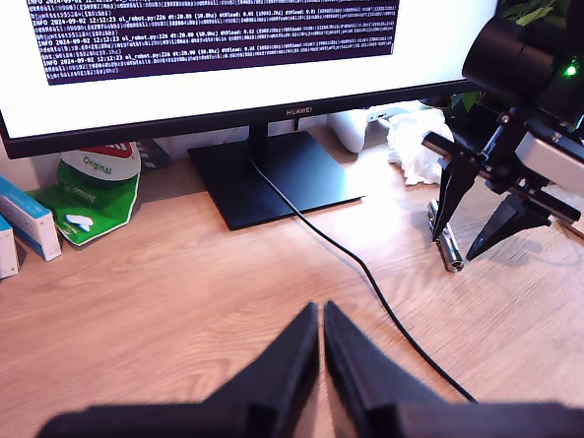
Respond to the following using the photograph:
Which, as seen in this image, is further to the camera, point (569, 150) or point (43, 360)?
point (43, 360)

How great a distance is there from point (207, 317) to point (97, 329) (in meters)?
0.093

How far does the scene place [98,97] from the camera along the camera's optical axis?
0.408 meters

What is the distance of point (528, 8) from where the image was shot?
62.5cm

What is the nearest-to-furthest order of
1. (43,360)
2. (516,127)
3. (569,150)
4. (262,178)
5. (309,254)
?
1. (569,150)
2. (43,360)
3. (516,127)
4. (309,254)
5. (262,178)

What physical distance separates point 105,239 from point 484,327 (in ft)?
1.304

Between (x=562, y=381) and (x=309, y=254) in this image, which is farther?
(x=309, y=254)

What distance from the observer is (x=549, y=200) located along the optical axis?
43.1cm

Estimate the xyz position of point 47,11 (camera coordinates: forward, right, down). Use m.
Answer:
(0.356, -0.190, -0.162)

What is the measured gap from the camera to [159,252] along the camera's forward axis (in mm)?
478

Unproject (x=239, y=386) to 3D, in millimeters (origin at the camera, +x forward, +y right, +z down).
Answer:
(85, -10, 32)

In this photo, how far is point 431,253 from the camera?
1.632 feet

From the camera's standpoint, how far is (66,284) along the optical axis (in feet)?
1.427

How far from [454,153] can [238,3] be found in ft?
0.807

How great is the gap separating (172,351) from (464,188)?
12.21 inches

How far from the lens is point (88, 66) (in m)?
0.390

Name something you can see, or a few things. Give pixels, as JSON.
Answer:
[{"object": "black cable", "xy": [362, 264]}]

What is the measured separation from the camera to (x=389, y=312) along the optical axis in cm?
42.1
